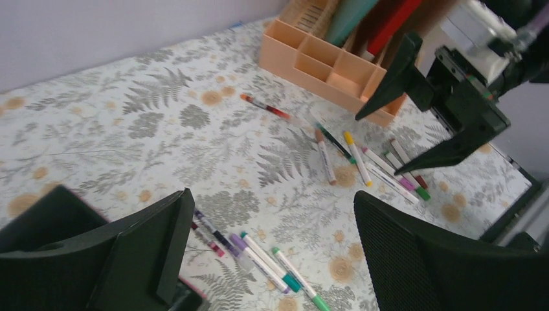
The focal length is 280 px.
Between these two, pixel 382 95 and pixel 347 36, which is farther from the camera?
pixel 347 36

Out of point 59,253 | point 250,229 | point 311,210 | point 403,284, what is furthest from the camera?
point 311,210

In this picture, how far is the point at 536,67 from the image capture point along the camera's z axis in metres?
0.288

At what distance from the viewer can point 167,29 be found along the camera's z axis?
0.610 metres

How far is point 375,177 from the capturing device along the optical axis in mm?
552

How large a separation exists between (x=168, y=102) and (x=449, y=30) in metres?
0.488

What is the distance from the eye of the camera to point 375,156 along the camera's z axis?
22.28 inches

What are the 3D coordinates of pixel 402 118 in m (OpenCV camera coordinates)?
(0.293, -0.092, 0.641)

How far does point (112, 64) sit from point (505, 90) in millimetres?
673

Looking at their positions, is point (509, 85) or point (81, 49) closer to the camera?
point (509, 85)

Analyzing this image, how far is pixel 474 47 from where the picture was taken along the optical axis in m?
0.232

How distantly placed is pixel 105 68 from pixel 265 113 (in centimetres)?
34.8

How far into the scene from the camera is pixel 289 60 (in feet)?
1.953

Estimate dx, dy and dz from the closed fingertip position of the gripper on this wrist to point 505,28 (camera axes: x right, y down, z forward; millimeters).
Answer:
(185, -122, 70)

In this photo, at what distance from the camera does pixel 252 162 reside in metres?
0.525

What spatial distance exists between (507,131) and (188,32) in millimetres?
805

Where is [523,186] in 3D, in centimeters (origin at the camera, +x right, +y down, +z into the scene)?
(54.2, 6.1, 60.2)

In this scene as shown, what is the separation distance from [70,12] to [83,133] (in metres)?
0.208

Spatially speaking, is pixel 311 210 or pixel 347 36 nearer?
pixel 311 210

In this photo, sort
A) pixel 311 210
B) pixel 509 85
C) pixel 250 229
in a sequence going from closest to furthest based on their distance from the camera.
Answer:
pixel 509 85 → pixel 250 229 → pixel 311 210

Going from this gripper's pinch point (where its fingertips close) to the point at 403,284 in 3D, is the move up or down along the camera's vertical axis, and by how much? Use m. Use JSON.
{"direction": "down", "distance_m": 0.023}

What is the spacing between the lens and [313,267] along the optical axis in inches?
17.71

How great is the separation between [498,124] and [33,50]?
69.6cm

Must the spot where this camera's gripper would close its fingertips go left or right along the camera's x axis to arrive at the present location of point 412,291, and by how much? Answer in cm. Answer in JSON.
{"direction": "right", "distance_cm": 4.4}

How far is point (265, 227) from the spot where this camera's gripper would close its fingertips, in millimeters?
335

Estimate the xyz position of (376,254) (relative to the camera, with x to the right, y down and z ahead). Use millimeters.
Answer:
(42, 40, 115)

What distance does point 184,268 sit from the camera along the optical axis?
419 millimetres
